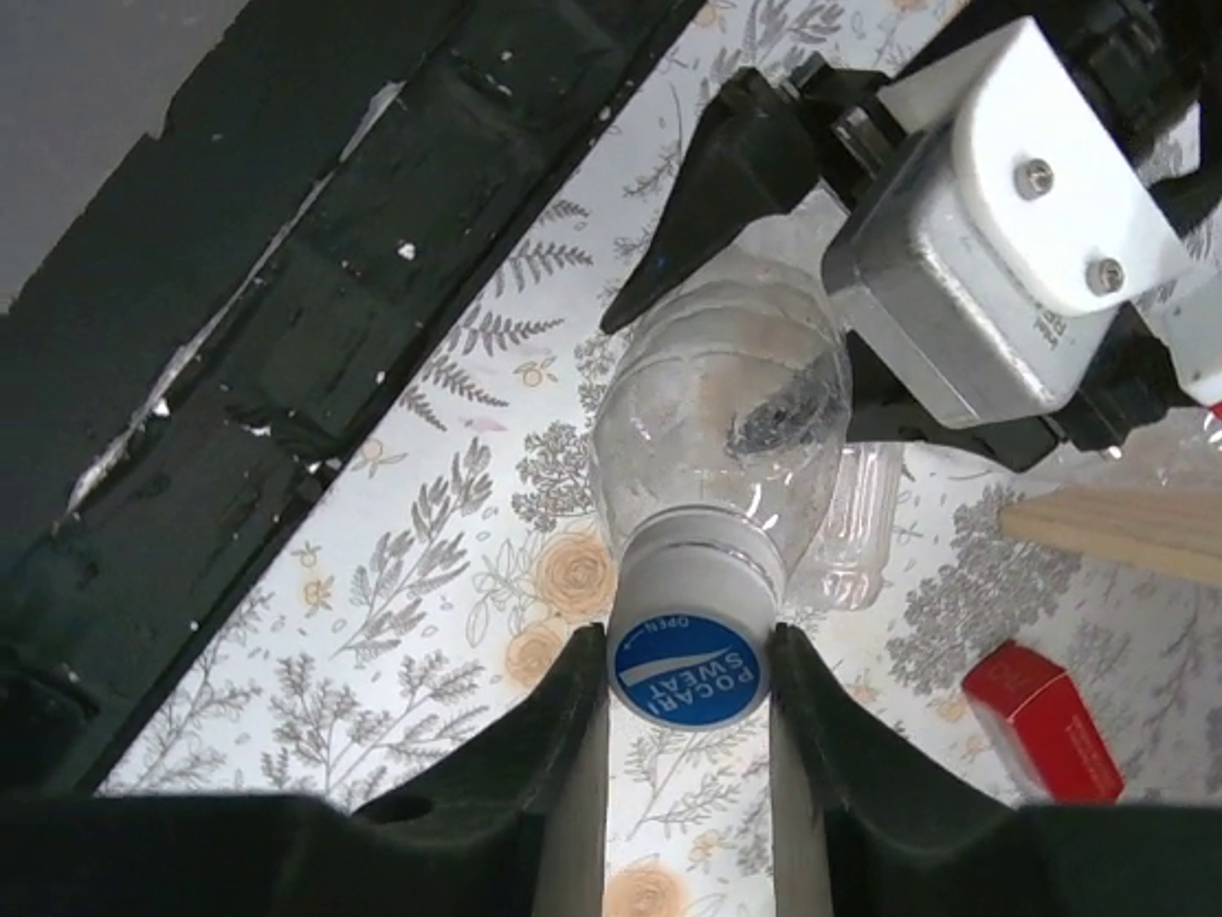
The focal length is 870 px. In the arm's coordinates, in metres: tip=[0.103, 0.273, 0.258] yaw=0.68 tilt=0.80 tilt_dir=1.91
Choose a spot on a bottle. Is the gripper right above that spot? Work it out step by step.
Bottle: at (726, 410)
Where the gripper would land: (696, 646)
Offset right in the image: about 0.017 m
Offset up in the image: about 0.040 m
Image right, in the arm's axes = (cos(yaw), sin(yaw)) = (cos(0.68), sin(0.68)) = (0.778, 0.629)
Image up, in the arm's axes = (-sin(yaw), cos(yaw)) = (-0.629, 0.778)
Move = offset right * image right + offset up * image up = 0.017 * (0.778, 0.629) + 0.040 * (-0.629, 0.778) = (-0.012, 0.042) m
Goal = tip + move = (0.103, 0.273) + (-0.012, 0.042) = (0.091, 0.315) m
Distance to move = sqrt((-0.012)^2 + 0.042^2) = 0.044 m
Lined up (within 0.02 m)? 0.044 >= 0.02, so no
